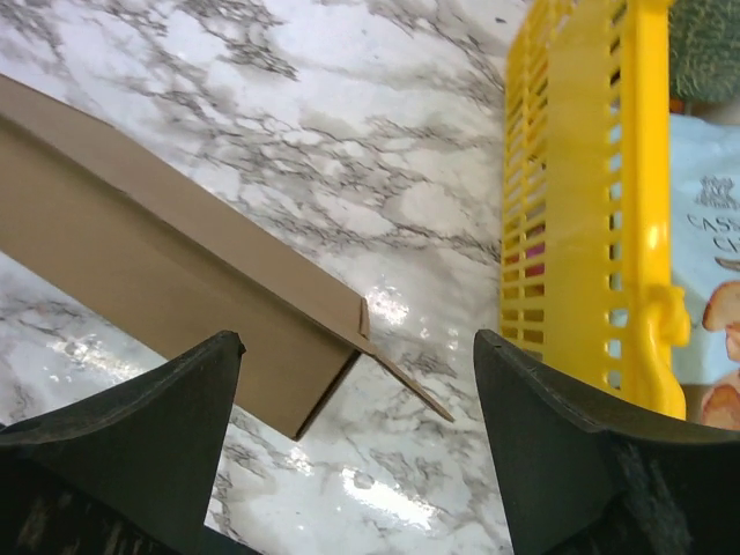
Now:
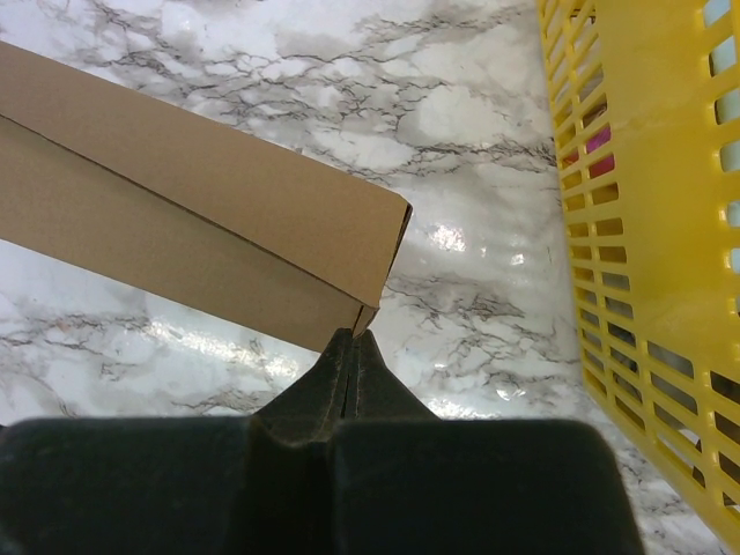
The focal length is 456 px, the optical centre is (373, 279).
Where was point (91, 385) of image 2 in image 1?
[54, 371]
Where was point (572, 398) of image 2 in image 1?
[484, 453]
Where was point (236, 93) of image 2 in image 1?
[257, 145]
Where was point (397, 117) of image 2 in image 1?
[385, 197]
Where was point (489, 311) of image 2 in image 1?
[429, 368]
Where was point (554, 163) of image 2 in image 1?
[498, 260]
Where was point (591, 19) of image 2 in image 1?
[542, 166]
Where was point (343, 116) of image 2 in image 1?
[342, 185]
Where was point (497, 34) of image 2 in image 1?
[472, 153]
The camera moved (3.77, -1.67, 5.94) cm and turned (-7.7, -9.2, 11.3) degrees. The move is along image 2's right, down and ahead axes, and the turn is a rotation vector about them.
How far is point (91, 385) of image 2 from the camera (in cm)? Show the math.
In image 1: (54, 371)
Lens distortion: small
Without the rotation = (54, 371) rotated by (7.7, 9.2, -11.3) degrees = (174, 351)
Disparity in x = 174 − 91 = 83 px
Pixels from centre = 174 − 373 = -199 px
Depth = (focal length × move right − pixels from centre × move ahead) ÷ disparity = (456 × 3.77 − (-199) × 5.94) ÷ 83 = (1719.12 − (-1182.06)) ÷ 83 = 2901.18 ÷ 83 = 35.0 cm
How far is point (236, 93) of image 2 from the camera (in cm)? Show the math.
In image 1: (257, 145)
Lens distortion: small
Without the rotation = (257, 145) rotated by (7.7, 9.2, -11.3) degrees = (299, 100)
Disparity in x = 299 − 236 = 63 px
Pixels from centre = 299 − 373 = -74 px
Depth = (focal length × move right − pixels from centre × move ahead) ÷ disparity = (456 × 3.77 − (-74) × 5.94) ÷ 63 = (1719.12 − (-439.56)) ÷ 63 = 2158.68 ÷ 63 = 34.3 cm
